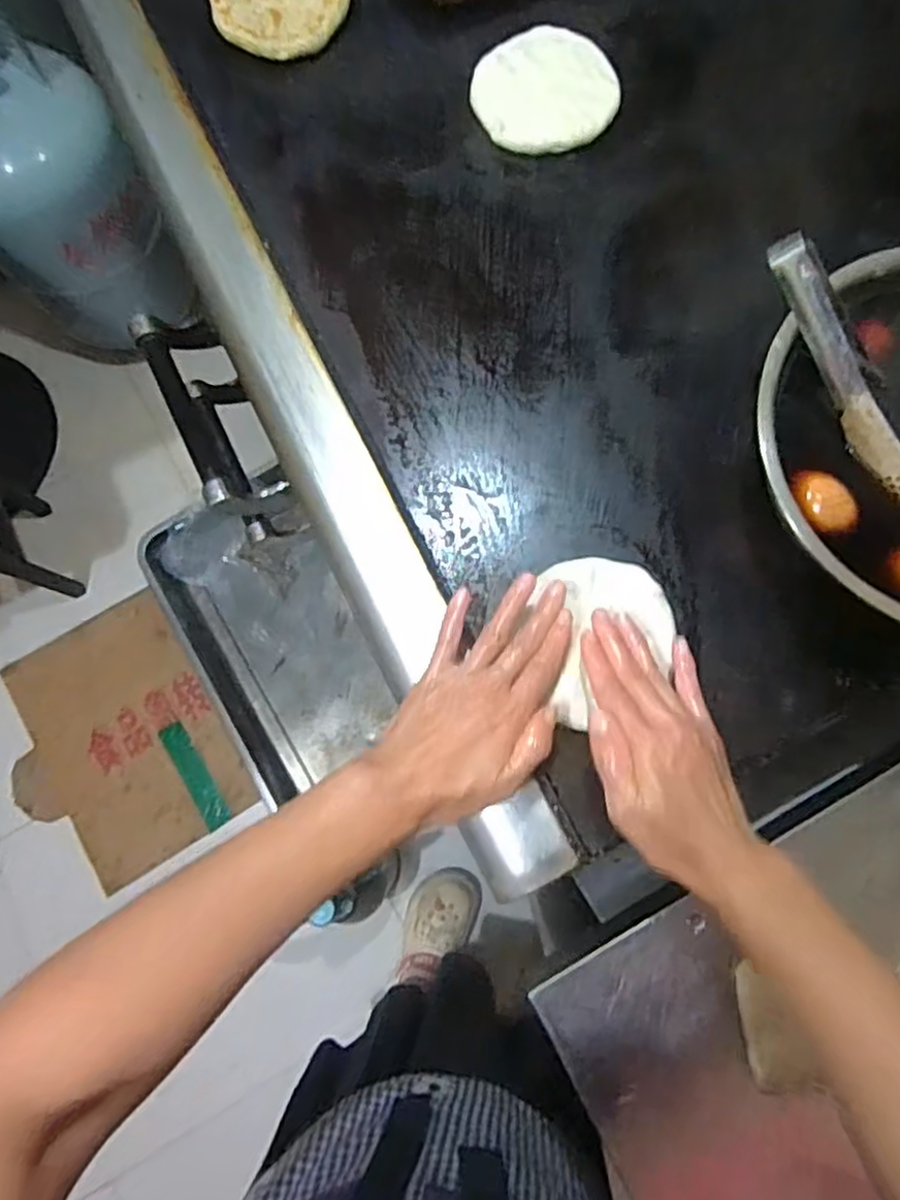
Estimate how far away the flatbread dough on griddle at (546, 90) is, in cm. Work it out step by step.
Endpoints: (469, 92), (622, 93)
True span ≈ 13.1 cm
Span in the image = √((622 - 469)² + (93 - 92)²) = 153 px
Focal length ≈ 710 px
Distance from the camera = focal length · true span / span in the image = 710 · 13.1 / 153 = 60.8 cm
